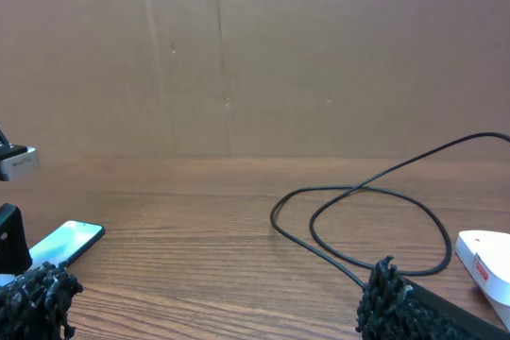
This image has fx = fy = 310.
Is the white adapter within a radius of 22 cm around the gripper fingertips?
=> no
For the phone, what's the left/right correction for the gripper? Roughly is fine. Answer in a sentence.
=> The side-to-side move that centers the gripper on the phone is 21 cm left.
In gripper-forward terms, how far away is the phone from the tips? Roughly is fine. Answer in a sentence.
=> Along the tool axis, the phone sits beyond the tool tip by 27 cm.
